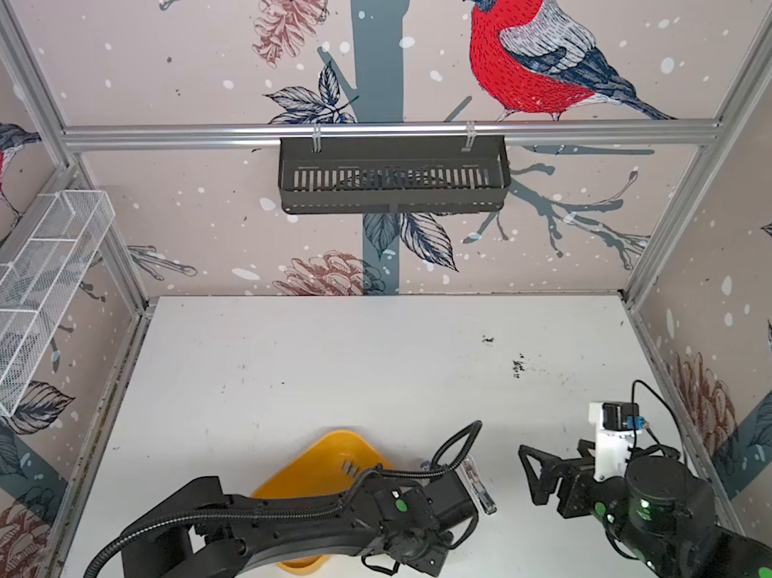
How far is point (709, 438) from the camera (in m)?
1.007
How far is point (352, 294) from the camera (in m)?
1.279
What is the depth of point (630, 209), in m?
1.084
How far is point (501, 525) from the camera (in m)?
0.890
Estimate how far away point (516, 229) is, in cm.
114.6
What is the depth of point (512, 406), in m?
1.082
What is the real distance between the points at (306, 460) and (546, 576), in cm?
44.1
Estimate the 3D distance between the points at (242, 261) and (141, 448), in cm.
47.0
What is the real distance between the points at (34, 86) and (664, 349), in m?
1.334
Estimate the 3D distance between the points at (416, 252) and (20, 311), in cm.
78.0
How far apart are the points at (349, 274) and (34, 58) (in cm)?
70.5
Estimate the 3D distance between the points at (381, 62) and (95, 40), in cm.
48.3
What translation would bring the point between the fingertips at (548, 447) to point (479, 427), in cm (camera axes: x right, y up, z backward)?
-9.5, 2.9, 1.0
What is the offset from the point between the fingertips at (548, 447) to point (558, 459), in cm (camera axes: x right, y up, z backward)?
-2.5, 0.7, 10.1
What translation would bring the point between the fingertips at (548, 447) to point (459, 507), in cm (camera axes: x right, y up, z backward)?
-13.2, -6.3, 6.1
